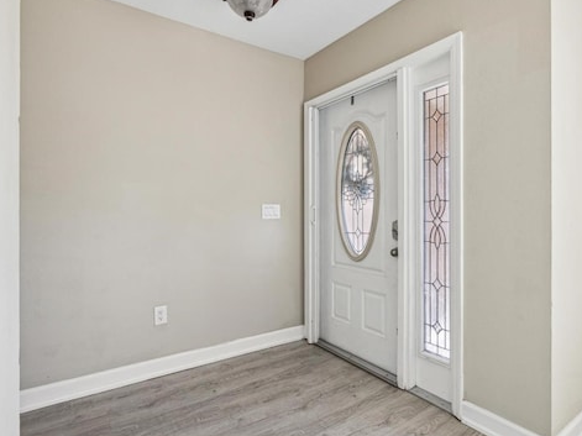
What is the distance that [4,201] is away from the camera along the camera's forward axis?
37.3 inches

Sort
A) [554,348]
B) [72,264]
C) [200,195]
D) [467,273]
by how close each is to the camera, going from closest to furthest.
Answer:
[554,348] < [467,273] < [72,264] < [200,195]

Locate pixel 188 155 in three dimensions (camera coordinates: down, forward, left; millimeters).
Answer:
(-474, 2796, 765)

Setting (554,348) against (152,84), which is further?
(152,84)

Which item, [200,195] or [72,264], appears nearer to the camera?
[72,264]

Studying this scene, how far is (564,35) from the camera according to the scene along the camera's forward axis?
1.73 m

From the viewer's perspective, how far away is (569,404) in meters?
1.78

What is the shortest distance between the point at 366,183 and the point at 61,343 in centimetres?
231

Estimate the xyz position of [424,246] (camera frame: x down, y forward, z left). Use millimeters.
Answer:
(183, 2322, -862)

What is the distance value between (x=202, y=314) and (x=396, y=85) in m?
2.21

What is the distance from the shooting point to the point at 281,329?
10.6 ft

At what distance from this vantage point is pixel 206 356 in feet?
9.40

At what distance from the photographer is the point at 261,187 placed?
124 inches

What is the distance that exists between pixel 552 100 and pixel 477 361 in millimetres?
1383

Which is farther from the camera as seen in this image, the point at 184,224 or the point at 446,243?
the point at 184,224

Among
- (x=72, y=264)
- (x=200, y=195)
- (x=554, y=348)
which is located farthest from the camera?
(x=200, y=195)

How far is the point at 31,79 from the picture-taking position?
89.7 inches

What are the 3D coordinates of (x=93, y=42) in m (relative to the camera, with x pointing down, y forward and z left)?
(-1.15, 2.47, 1.29)

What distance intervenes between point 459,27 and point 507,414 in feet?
6.91

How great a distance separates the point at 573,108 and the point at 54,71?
9.78 ft

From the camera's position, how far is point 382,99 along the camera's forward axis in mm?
2631

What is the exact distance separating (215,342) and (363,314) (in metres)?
1.18

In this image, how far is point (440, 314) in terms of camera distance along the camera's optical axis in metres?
2.25
